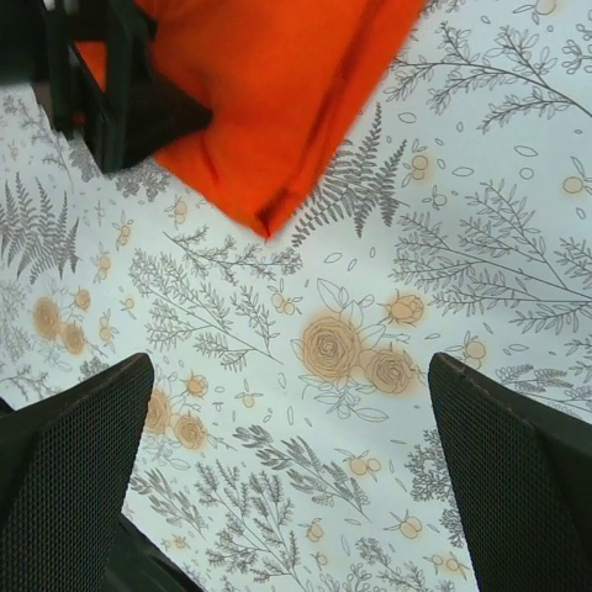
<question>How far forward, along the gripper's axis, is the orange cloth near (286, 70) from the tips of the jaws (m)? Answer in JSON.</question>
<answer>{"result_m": 0.201}</answer>
